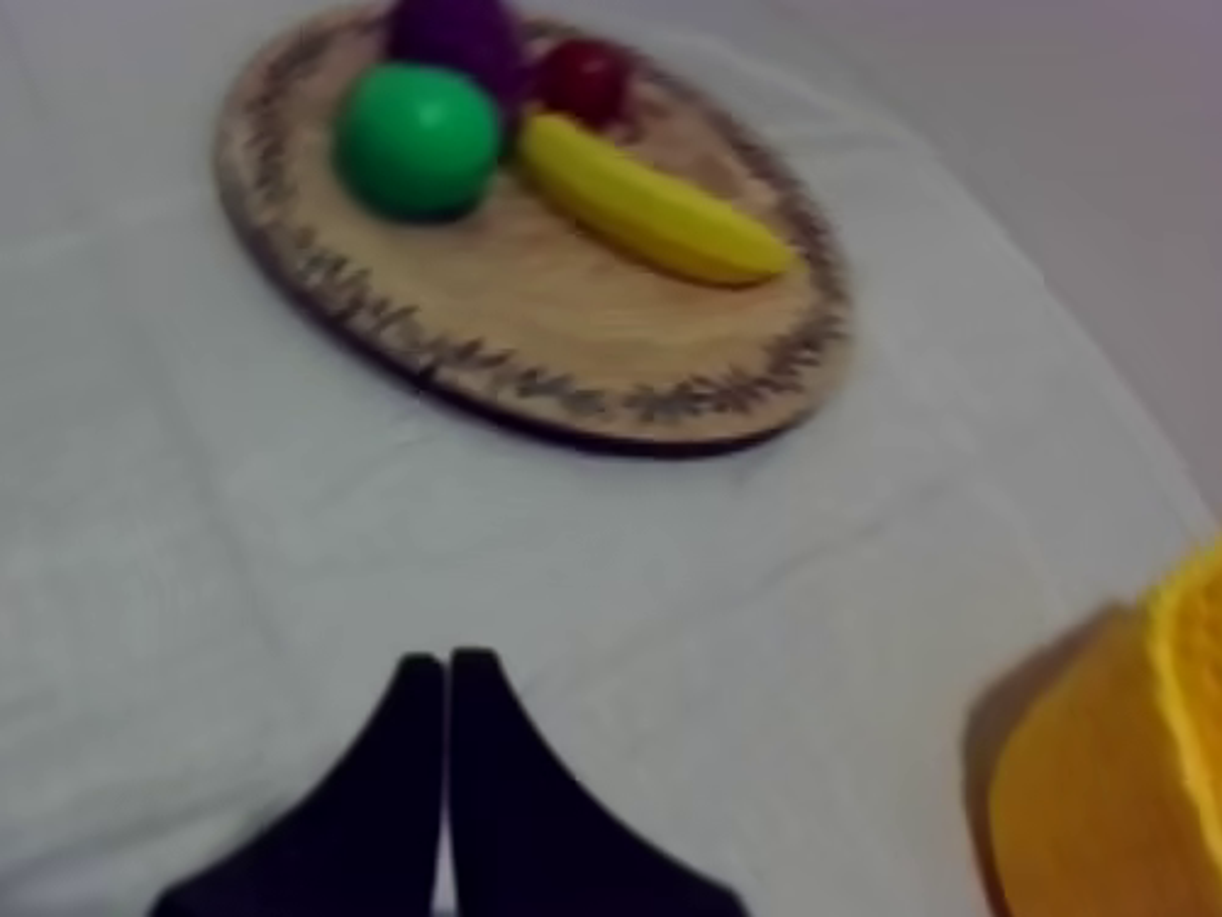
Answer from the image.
If arms enter from the left and right edges of the photo and the nearer arm always does the grasp, should the left arm take the green pear? yes
To bring the green pear to the middle of the view, should the viewport pan left or right? left
